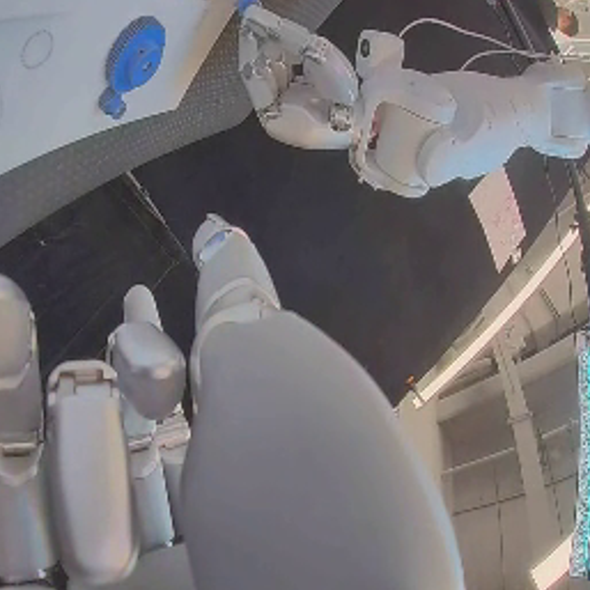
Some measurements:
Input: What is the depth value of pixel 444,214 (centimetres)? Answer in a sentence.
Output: From where the picture was taken, pixel 444,214 is about 111.1 centimetres away.
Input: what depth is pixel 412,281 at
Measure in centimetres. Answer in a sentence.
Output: The depth of pixel 412,281 is 114.1 centimetres.
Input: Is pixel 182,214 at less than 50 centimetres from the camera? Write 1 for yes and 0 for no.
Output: 0
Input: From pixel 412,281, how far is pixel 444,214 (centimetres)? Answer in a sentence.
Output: Pixel 412,281 and pixel 444,214 sit about 23.6 centimetres from each other.
